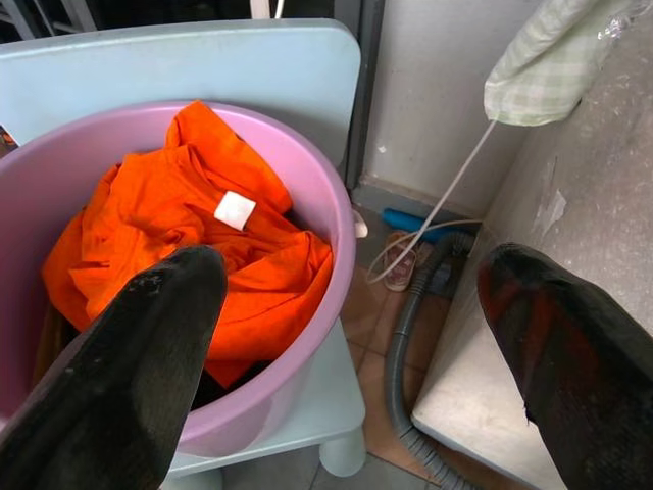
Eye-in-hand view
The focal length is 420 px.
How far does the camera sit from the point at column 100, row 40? The point at column 100, row 40 sits 0.379 meters from the camera.
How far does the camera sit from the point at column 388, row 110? The point at column 388, row 110 sits 0.892 meters from the camera.
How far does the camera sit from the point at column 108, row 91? The point at column 108, row 91 sits 0.403 meters from the camera.
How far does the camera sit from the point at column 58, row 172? The point at column 58, row 172 sits 0.385 meters from the camera.
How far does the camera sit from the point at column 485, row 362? The point at column 485, row 362 sits 0.470 meters from the camera.
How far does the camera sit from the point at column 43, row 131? The point at column 43, row 131 sits 0.411 meters from the camera.
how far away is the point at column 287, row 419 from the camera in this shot The point at column 287, row 419 is at a depth of 0.517 meters.
